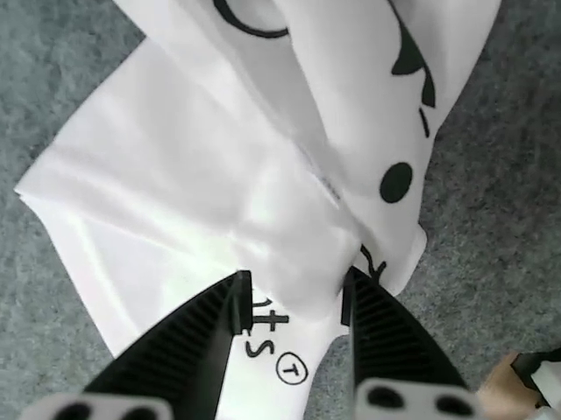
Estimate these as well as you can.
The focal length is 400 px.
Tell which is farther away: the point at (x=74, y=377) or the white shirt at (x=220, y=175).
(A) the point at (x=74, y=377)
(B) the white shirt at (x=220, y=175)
(A) the point at (x=74, y=377)
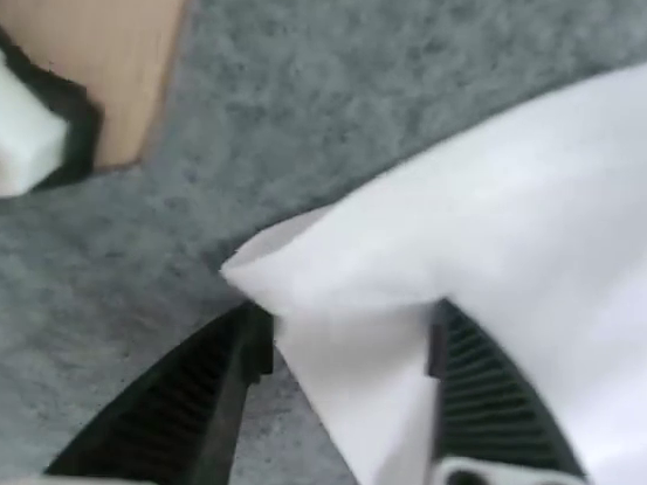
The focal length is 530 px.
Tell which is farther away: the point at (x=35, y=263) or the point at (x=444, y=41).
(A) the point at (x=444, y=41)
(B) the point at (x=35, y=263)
(B) the point at (x=35, y=263)
